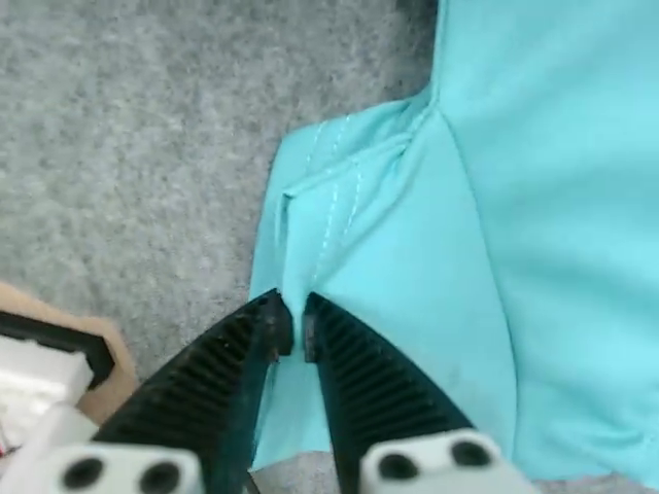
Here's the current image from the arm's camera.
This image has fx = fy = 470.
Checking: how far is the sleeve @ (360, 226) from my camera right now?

13.2 centimeters

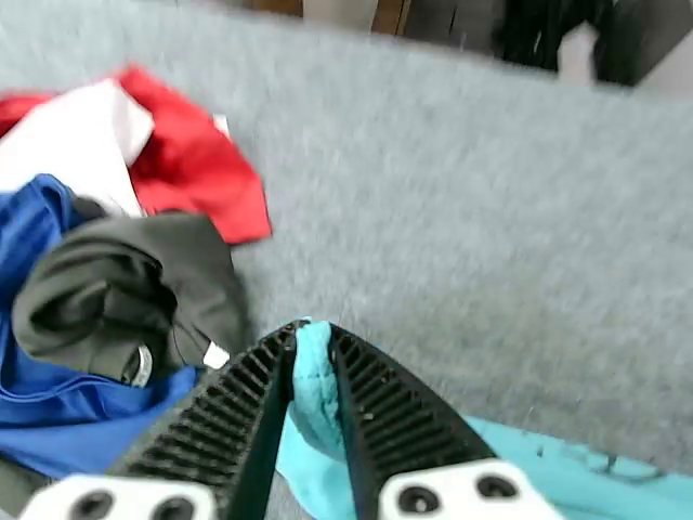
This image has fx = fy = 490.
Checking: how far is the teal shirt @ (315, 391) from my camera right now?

12.1 centimeters

